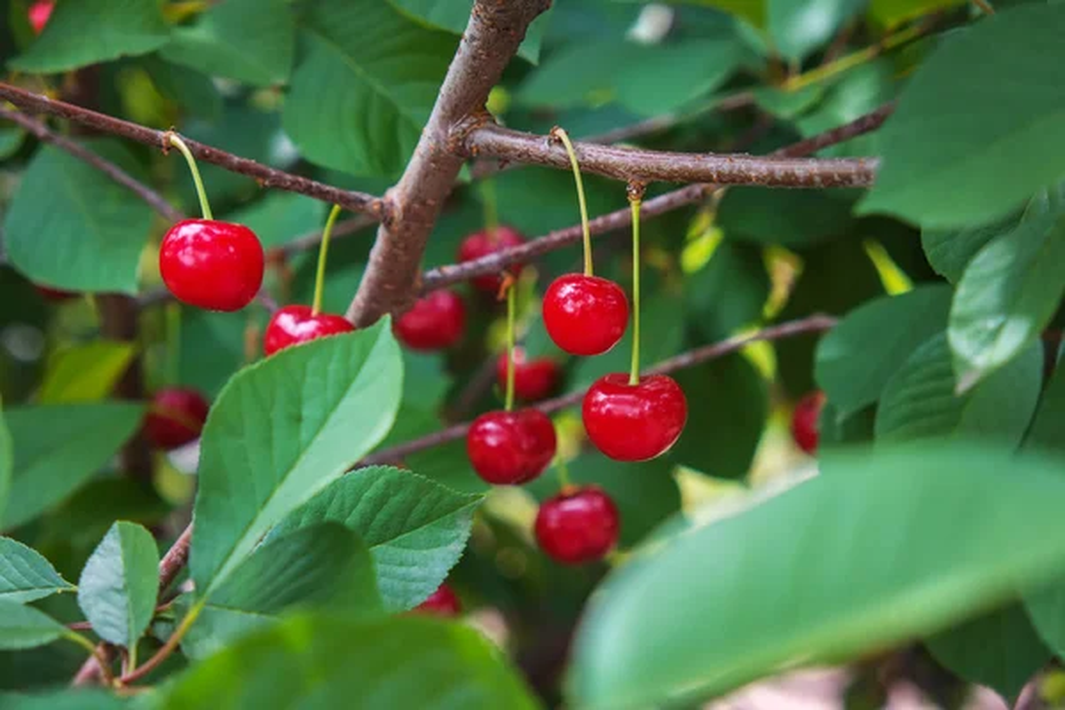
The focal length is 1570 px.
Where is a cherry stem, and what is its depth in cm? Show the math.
Position in the image: (634, 279)
Edges: (634, 183), (634, 384)
Span in pixels = 384 - 183 = 201 px
Physical span ≈ 3.9 cm
Distance from the camera = focal length × physical span / span in pixels = 1570 × 3.9 / 201 = 30.5 cm
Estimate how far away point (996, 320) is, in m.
0.27
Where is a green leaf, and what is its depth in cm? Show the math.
Position in the image: (286, 439)
Edges: (190, 567), (389, 322)
Span in pixels = √((389 - 190)² + (567 - 322)²) = 316 px
Physical span ≈ 5.3 cm
Distance from the camera = focal length × physical span / span in pixels = 1570 × 5.3 / 316 = 26.3 cm
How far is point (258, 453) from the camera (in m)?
0.27
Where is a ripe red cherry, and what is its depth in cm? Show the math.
Position in the image: (212, 263)
Edges: (160, 249), (261, 279)
Span in pixels = √((261 - 160)² + (279 - 249)²) = 105 px
Physical span ≈ 2.3 cm
Distance from the camera = focal length × physical span / span in pixels = 1570 × 2.3 / 105 = 34.4 cm
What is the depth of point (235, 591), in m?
0.27
